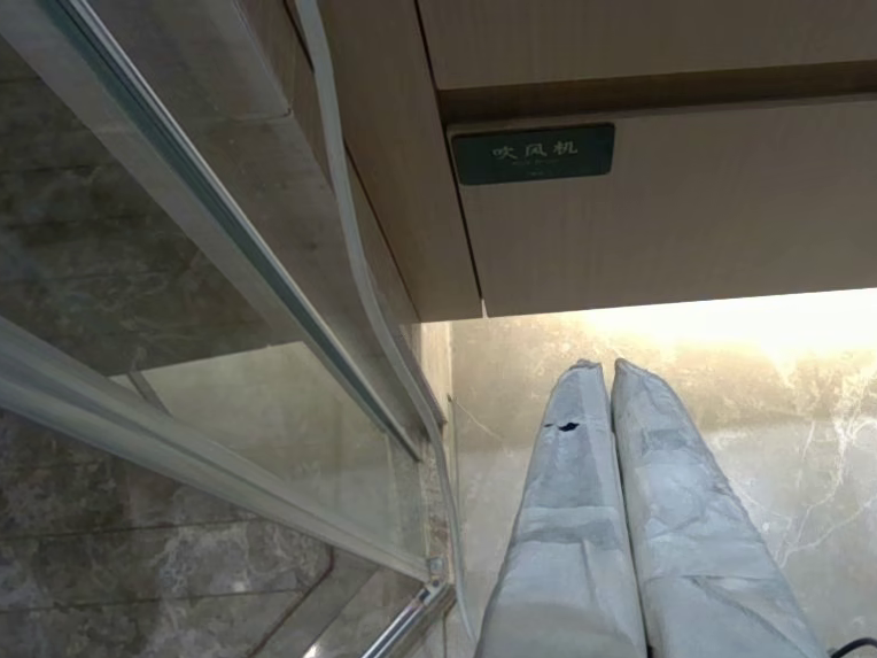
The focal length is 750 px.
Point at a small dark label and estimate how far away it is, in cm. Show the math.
Location: (532, 153)
Edge pixels: (454, 161), (613, 147)
Size in pixels = √((613 - 454)² + (161 - 147)²) = 160 px
True size ≈ 9.9 cm
Depth = focal length × true size / size in pixels = 750 × 9.9 / 160 = 46.4 cm
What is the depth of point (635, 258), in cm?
61.0
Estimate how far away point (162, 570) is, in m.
0.841
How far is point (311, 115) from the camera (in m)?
0.358
